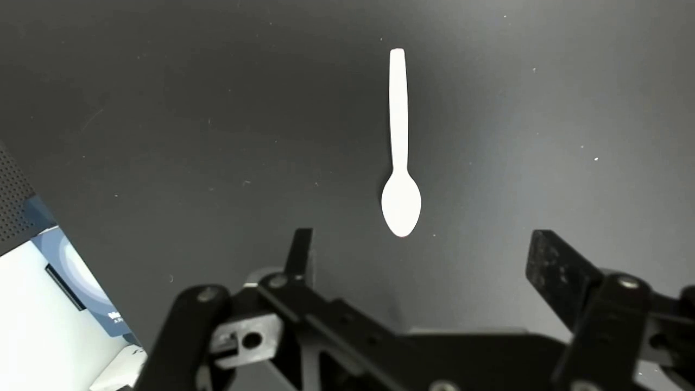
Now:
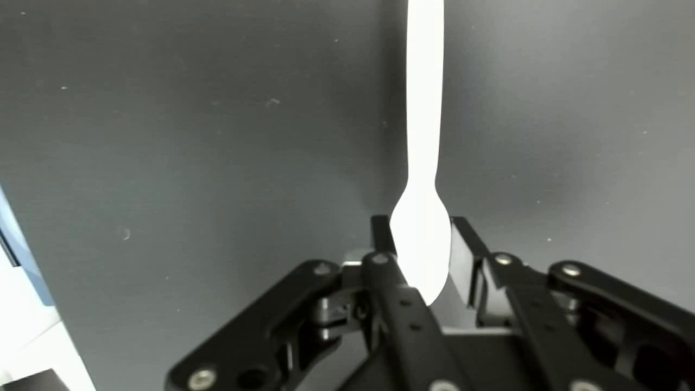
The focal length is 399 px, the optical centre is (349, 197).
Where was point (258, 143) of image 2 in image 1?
[242, 208]
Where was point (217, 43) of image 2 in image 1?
[204, 155]
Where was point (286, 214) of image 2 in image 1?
[270, 248]
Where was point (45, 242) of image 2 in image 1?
[119, 292]
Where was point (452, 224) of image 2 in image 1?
moved
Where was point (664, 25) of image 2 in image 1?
[461, 103]
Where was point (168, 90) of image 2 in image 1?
[180, 186]
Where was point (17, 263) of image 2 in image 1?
[82, 306]
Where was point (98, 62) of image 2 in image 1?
[133, 177]
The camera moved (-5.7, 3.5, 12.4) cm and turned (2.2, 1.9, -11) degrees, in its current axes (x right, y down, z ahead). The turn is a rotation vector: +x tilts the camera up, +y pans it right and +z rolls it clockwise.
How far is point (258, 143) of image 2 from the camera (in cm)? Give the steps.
Match in image 1: (242, 208)
Lens distortion: small
Corrected for the turn = (242, 208) rotated by (-2.2, -1.9, 11) degrees = (226, 201)
Shift in y = 201 − 143 = 58 px
Pixels from centre = 201 − 197 = 4 px
Depth = (focal length × move down − pixels from centre × move ahead) ÷ shift = (399 × 3.5 − 4 × 12.4) ÷ 58 = (1396.5 − 49.6) ÷ 58 = 1346.9 ÷ 58 = 23.2 cm
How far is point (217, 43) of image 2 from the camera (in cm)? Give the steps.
Match in image 1: (204, 155)
Lens distortion: small
Corrected for the turn = (204, 155) rotated by (-2.2, -1.9, 11) degrees = (199, 142)
Shift in y = 142 − 43 = 99 px
Pixels from centre = 142 − 197 = -55 px
Depth = (focal length × move down − pixels from centre × move ahead) ÷ shift = (399 × 3.5 − (-55) × 12.4) ÷ 99 = (1396.5 − (-682)) ÷ 99 = 2078.5 ÷ 99 = 21.0 cm
